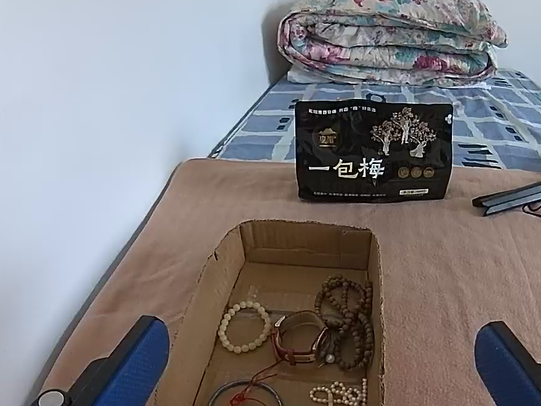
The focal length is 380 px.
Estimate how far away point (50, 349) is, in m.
0.346
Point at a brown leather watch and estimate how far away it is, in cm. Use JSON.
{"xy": [301, 339], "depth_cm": 36.8}
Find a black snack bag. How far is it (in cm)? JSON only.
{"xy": [374, 152], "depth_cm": 54.7}
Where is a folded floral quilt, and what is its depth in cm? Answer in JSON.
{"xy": [391, 34], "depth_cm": 107.9}
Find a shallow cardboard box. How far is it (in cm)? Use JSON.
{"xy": [218, 282], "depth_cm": 39.5}
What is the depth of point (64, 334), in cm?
37.4
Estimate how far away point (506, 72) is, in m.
1.389
